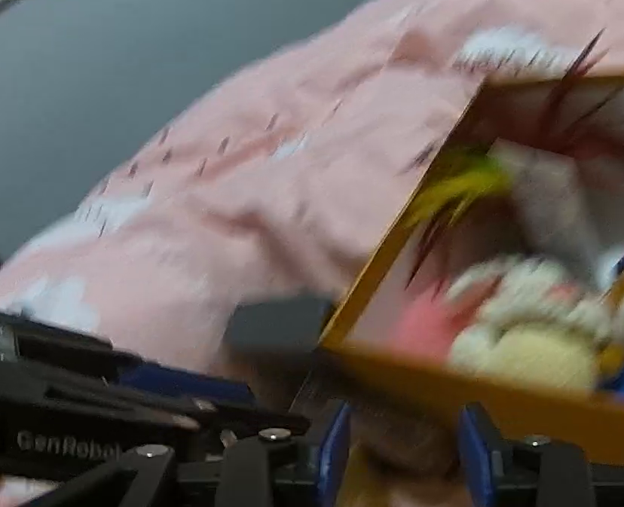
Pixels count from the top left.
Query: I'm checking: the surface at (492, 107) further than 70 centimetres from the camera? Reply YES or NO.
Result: NO
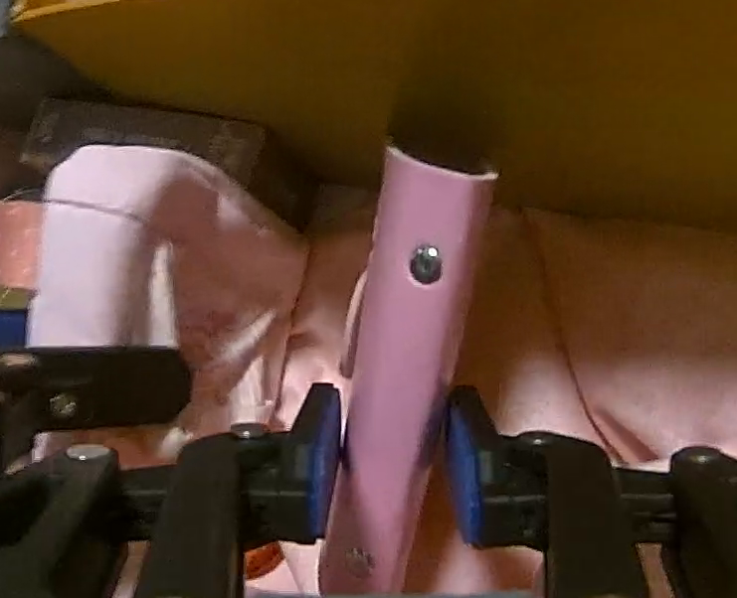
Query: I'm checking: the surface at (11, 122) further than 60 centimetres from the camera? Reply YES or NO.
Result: NO
